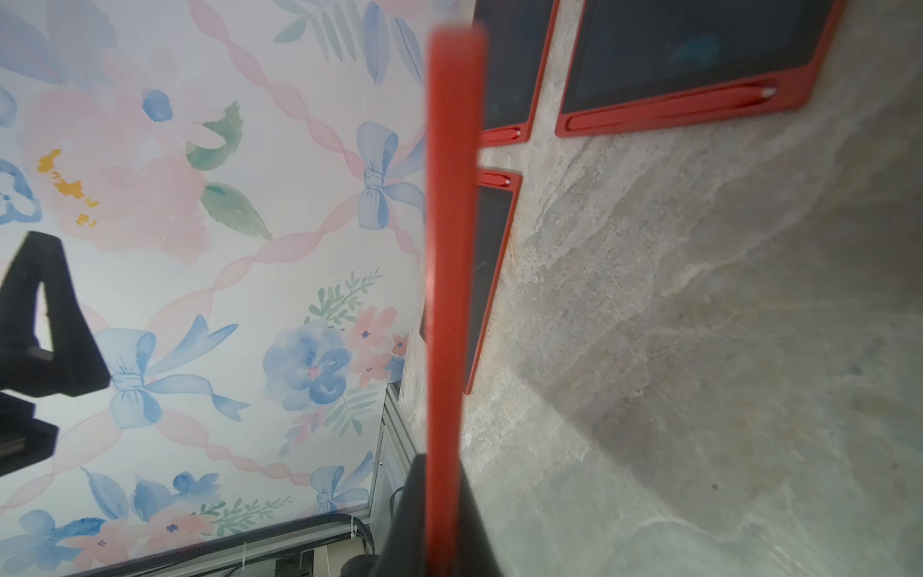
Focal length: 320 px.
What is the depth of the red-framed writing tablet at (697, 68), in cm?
17.0
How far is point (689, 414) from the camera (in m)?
0.159
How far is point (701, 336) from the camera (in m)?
0.156
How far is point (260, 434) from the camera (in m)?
0.543
